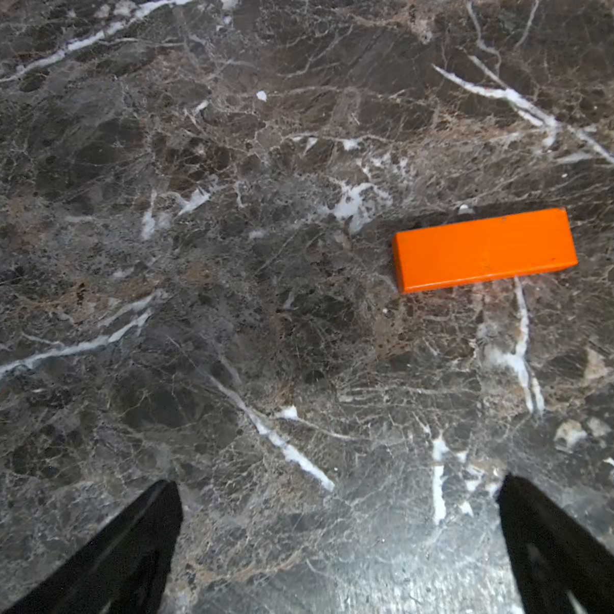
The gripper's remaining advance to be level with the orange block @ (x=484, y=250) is 0.105 metres.
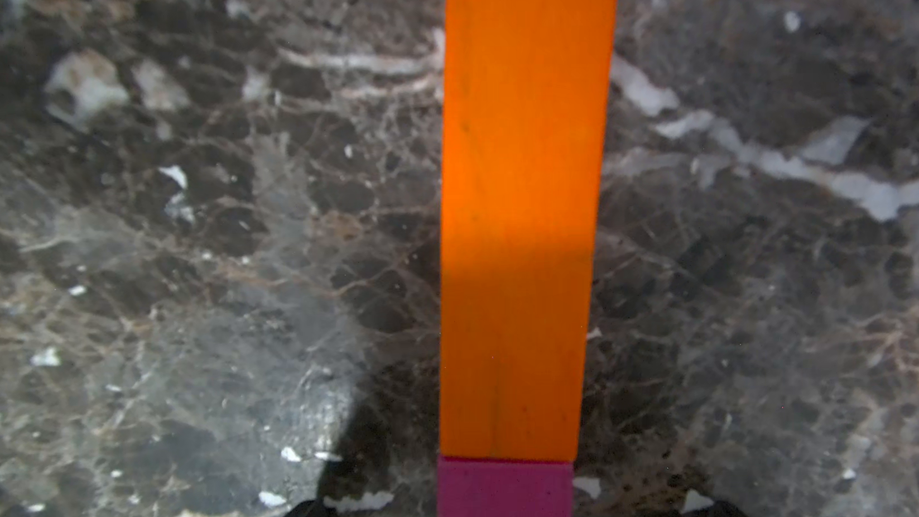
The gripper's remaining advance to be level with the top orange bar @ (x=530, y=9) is 0.014 metres.
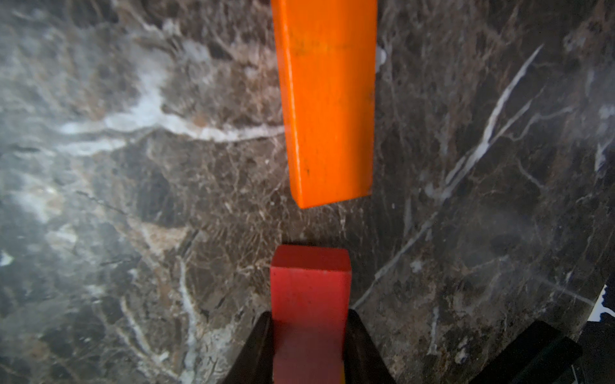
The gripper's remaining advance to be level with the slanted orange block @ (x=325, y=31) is 0.012 metres.
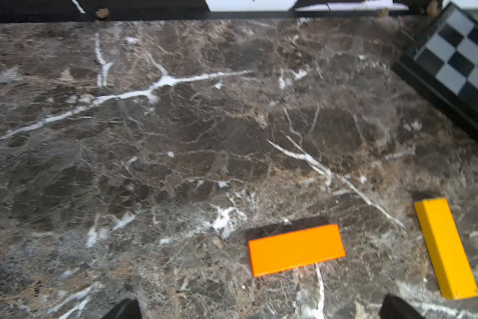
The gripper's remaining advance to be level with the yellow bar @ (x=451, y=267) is 0.115 metres.
